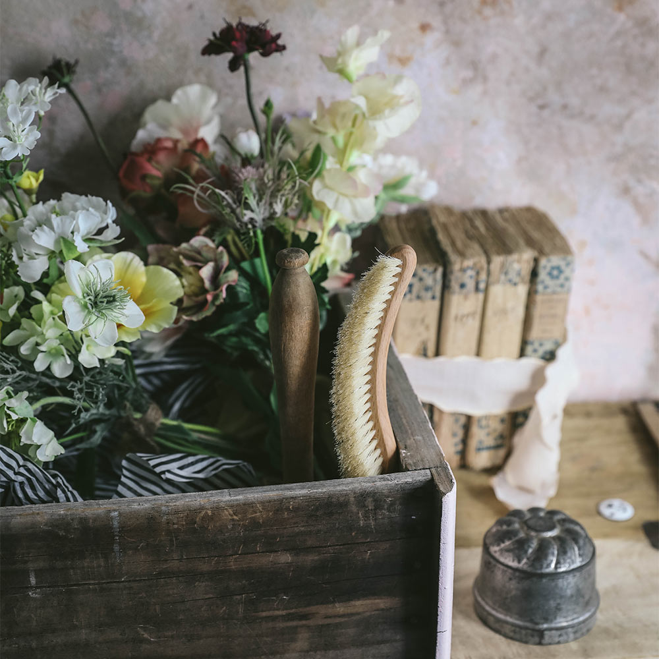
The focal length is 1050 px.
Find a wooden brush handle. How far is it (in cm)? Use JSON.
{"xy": [294, 360], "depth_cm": 63.7}
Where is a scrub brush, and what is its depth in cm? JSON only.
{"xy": [368, 368], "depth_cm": 62.4}
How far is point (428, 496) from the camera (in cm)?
62.1
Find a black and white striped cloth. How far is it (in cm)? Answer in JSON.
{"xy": [181, 474], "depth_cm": 67.2}
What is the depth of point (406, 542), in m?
0.630
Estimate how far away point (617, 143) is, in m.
0.941
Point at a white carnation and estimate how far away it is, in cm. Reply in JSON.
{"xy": [60, 227], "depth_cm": 65.1}
